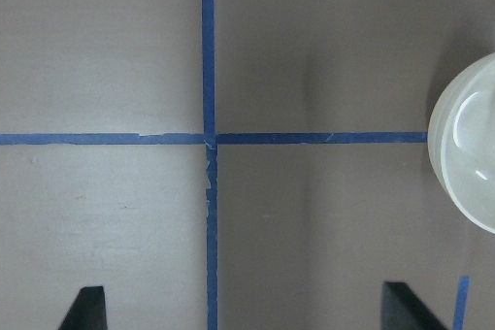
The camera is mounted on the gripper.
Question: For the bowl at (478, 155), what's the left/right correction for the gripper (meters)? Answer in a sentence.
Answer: The lateral offset of the bowl at (478, 155) from the gripper fingertips is 0.224 meters to the right.

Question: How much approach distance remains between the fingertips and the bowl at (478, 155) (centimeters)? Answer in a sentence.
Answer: The fingertips would come level with the bowl at (478, 155) after a forward move of 23.6 centimeters.

